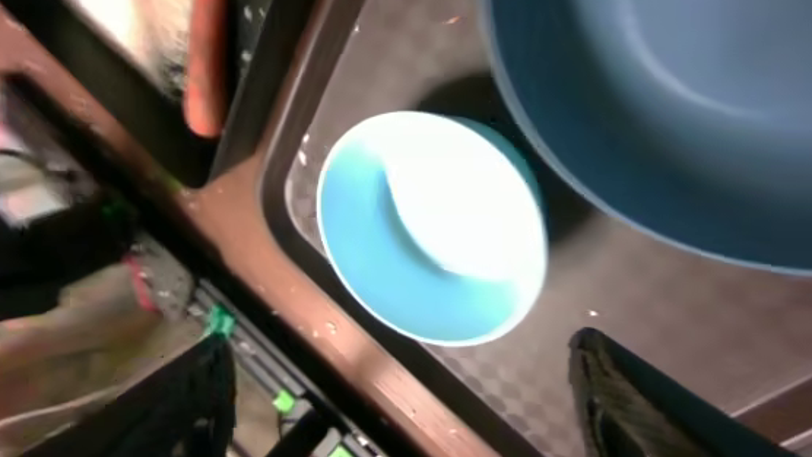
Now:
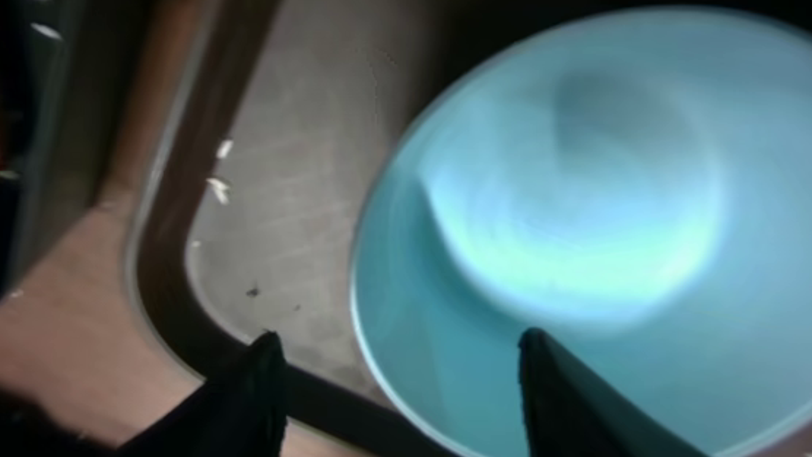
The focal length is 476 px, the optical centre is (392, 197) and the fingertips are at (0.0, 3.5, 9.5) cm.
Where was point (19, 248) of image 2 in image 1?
[218, 155]
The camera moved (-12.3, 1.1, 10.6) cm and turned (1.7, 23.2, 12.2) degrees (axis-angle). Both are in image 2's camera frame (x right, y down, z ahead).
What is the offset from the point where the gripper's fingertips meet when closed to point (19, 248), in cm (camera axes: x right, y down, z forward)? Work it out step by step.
Same point in image 1: (218, 155)
Lens distortion: small
Without the rotation = (218, 155) rotated by (-1.7, -23.2, -12.2) degrees = (-60, 233)
Shift in x = -60 − 19 = -79 px
Pixels from centre = -60 − 392 = -452 px
Depth = (focal length × move right − pixels from centre × move ahead) ÷ shift = (476 × (-12.3) − (-452) × 10.6) ÷ (-79) = (-5854.8 − (-4791.2)) ÷ (-79) = -1063.6 ÷ (-79) = 13.5 cm
Right of the camera ≈ -10.8 cm
Down from the camera ≈ 1.5 cm
From the fingertips = (right, down, depth) − fingertips = (-10.8, 1.5, 13.5) − (0.0, 3.5, 9.5) = (-10.8, -2.0, 4.0) cm
Would closing now pinch that exact spot? no
